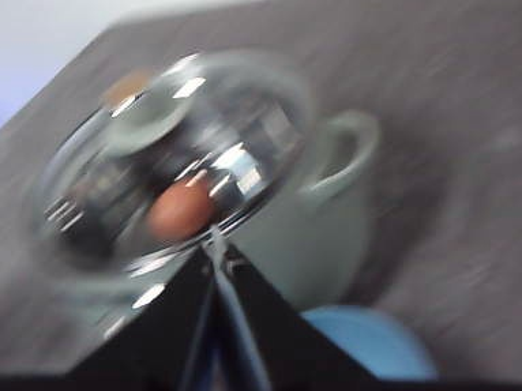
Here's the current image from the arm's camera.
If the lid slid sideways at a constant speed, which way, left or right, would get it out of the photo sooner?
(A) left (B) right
(A) left
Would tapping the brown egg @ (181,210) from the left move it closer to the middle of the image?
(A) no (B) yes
(B) yes
